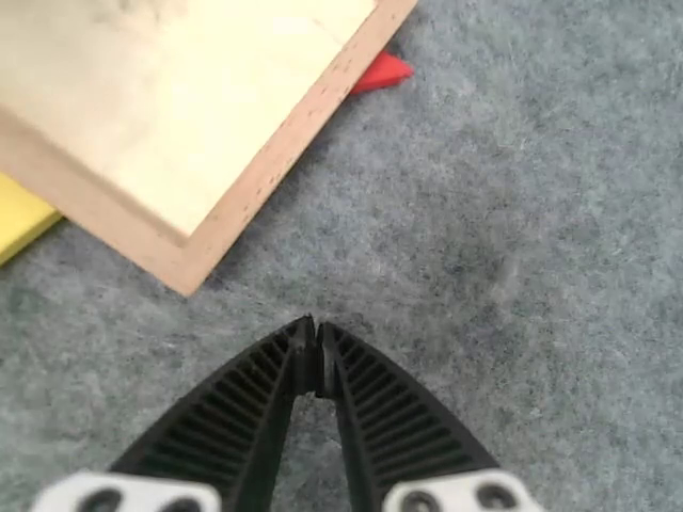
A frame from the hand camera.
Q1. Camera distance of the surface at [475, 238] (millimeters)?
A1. 167 mm

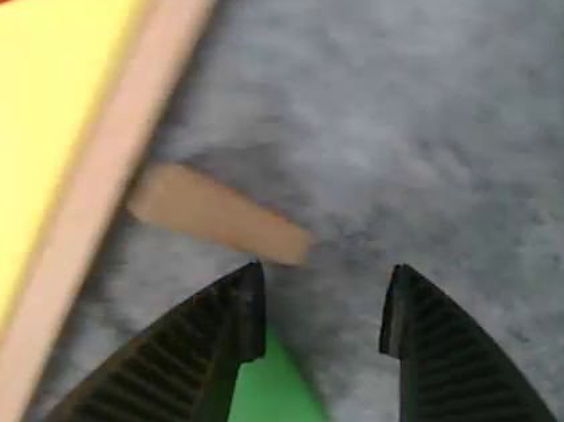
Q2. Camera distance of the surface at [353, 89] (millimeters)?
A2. 125 mm

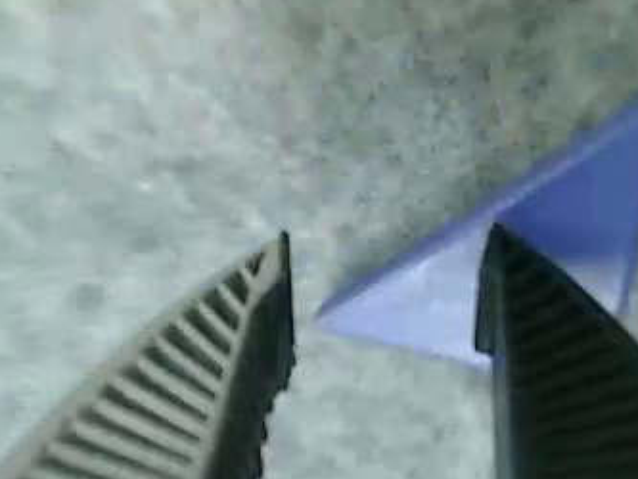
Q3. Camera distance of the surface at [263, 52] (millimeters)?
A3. 136 mm

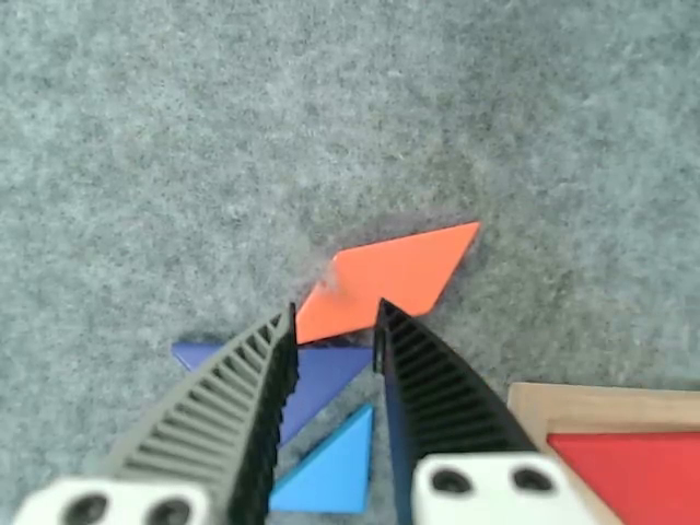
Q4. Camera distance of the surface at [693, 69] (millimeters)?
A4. 176 mm

